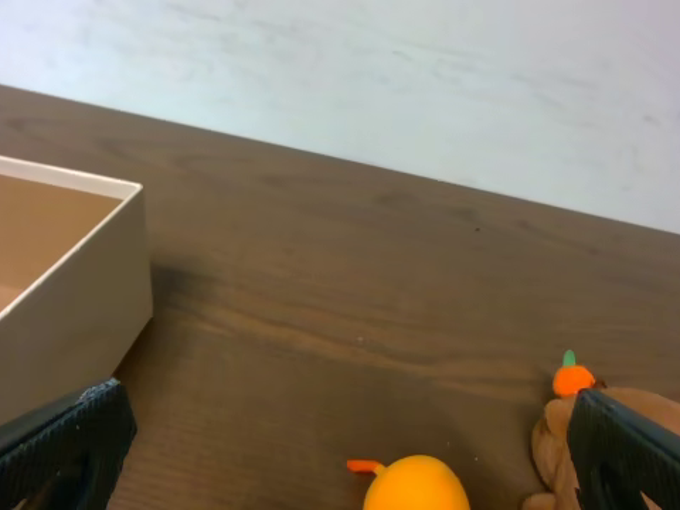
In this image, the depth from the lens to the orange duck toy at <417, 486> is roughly 0.204 meters.
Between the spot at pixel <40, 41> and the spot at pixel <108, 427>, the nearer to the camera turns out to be the spot at pixel <108, 427>.
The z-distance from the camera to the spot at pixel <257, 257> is 0.393 meters.
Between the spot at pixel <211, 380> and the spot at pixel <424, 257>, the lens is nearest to the spot at pixel <211, 380>.
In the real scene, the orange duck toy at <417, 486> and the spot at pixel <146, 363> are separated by 0.178 meters, point to point.
